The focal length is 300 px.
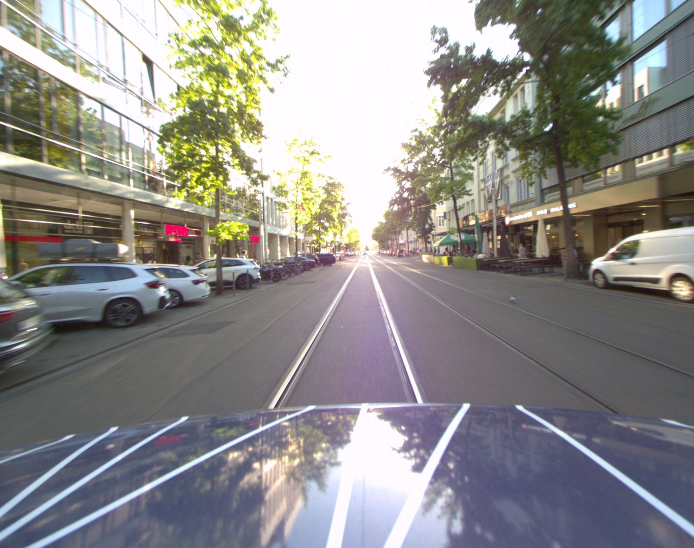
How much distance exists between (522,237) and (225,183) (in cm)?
2323

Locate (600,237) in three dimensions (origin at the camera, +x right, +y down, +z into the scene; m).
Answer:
(14.36, -2.05, 15.91)

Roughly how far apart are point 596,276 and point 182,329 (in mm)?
12790

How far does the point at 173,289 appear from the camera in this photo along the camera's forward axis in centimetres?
1023

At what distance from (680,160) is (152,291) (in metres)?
19.3

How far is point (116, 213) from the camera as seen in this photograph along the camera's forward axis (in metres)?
15.3

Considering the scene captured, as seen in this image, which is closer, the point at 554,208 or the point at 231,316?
the point at 231,316

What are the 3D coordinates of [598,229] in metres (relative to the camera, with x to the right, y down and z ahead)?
(14.18, -2.49, 15.86)

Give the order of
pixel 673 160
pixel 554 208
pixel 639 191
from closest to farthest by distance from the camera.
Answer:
pixel 639 191
pixel 673 160
pixel 554 208

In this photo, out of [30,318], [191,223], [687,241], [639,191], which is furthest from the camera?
[191,223]

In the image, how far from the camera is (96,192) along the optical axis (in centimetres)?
1144

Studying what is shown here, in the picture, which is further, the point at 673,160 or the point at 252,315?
the point at 673,160

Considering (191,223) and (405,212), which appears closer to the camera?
(191,223)

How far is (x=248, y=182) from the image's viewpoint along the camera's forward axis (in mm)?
13048

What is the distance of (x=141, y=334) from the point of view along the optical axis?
25.4 ft

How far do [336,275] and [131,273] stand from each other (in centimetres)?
1462

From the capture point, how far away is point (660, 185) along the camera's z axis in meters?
9.68

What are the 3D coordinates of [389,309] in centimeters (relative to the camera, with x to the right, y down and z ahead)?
(123, 98, 842)

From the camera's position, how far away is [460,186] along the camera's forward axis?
2554cm

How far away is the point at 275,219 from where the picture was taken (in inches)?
1297

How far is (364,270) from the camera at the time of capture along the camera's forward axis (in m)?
25.5

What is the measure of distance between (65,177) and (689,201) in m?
22.8

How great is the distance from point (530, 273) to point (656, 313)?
10.2 m
